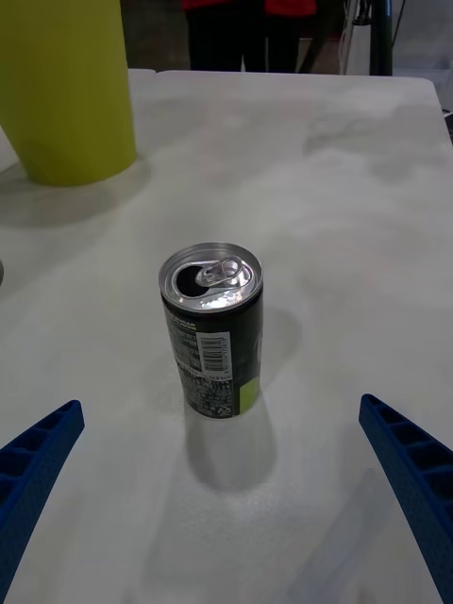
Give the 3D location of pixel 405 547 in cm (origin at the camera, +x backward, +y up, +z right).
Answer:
(-18.8, -12.5, 9.2)

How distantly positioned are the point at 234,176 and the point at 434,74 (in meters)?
2.792

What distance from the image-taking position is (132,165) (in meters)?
0.517

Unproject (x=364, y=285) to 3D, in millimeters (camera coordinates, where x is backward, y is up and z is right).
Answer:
(-325, 16, 123)

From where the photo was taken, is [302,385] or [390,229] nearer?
[302,385]

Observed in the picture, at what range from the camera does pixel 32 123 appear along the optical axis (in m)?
0.423

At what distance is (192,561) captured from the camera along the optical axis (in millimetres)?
188

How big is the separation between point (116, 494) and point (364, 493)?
14.1cm

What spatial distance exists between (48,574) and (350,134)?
24.03 inches

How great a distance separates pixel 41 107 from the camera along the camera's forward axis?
0.409m

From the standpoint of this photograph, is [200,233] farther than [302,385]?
Yes

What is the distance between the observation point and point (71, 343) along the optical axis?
29.4 centimetres

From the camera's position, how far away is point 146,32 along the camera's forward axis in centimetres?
405.3

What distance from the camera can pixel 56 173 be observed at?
18.53 inches

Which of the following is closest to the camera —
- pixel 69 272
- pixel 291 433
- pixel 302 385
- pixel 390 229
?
pixel 291 433

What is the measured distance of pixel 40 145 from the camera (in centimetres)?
44.4

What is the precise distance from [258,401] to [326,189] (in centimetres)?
30.1

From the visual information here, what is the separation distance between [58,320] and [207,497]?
0.628ft

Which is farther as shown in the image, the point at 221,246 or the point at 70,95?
the point at 70,95

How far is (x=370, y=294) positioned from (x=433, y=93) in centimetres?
58.8

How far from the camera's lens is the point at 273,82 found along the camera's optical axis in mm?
766

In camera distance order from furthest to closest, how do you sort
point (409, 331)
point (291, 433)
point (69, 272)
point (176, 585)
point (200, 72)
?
point (200, 72) → point (69, 272) → point (409, 331) → point (291, 433) → point (176, 585)

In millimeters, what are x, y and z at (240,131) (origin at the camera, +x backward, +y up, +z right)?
(-584, 273, 24)
